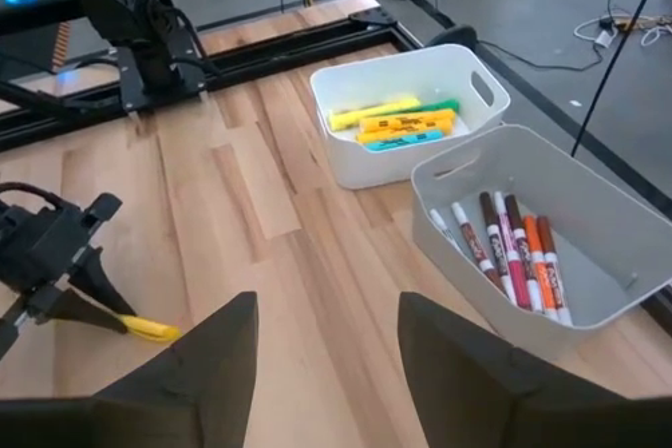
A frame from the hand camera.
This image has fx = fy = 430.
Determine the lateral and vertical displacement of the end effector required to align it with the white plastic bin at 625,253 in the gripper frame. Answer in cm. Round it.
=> Right 28 cm / down 9 cm
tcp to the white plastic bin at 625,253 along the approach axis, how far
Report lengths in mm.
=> Approx. 251 mm
